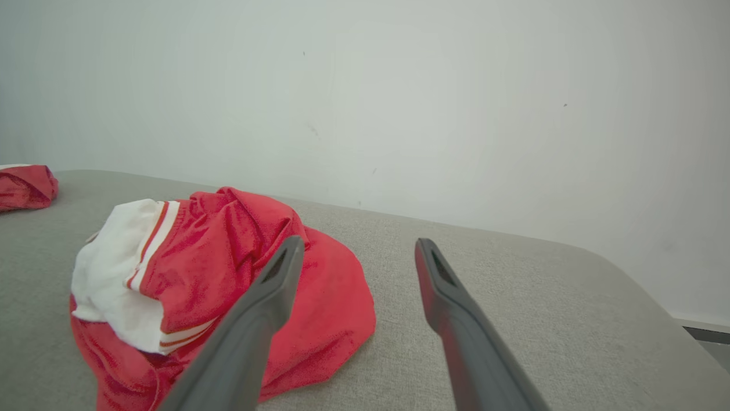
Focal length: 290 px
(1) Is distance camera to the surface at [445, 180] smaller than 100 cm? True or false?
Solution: True.
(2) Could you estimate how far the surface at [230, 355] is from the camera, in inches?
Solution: The surface at [230, 355] sits about 2.5 in away.
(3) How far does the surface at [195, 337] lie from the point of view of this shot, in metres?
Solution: I'd estimate 0.175 m.
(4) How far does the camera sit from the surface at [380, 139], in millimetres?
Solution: The surface at [380, 139] sits about 649 mm away.
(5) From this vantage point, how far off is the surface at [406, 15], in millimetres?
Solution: 538 mm.
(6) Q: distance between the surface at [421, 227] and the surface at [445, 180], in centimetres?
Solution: 26.6 cm or so.
